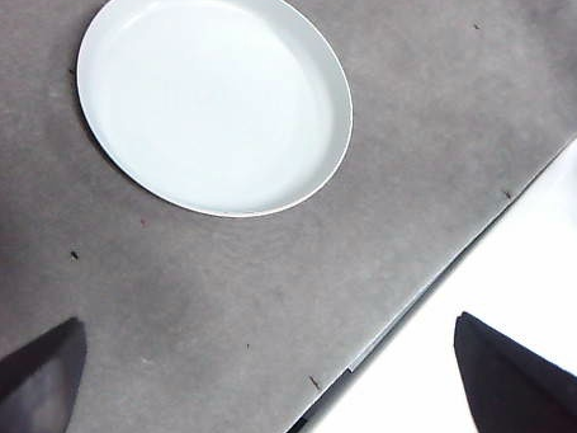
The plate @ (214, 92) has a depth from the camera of 15.3in.
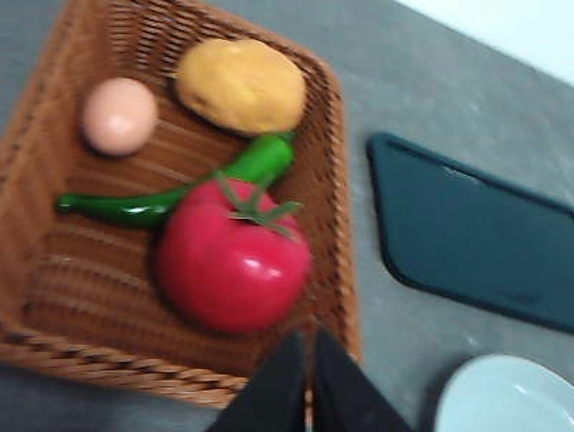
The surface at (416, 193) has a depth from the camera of 21.5in.
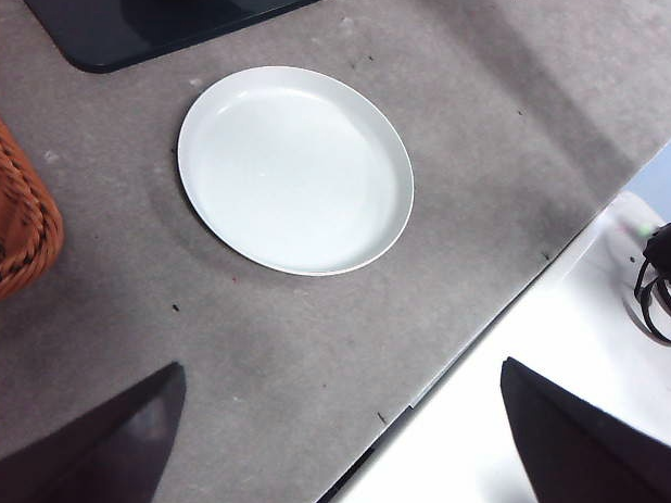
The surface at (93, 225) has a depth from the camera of 13.0in.
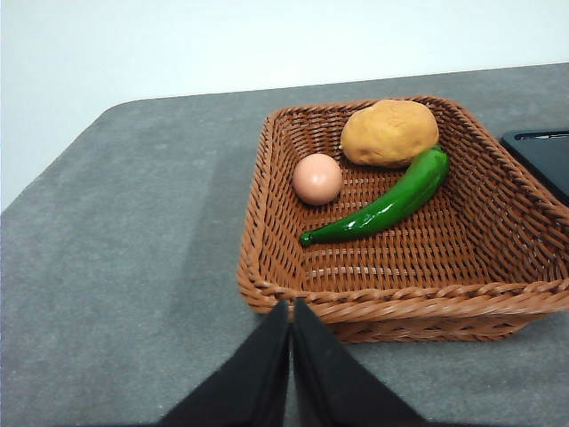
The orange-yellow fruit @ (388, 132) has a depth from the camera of 14.2in.
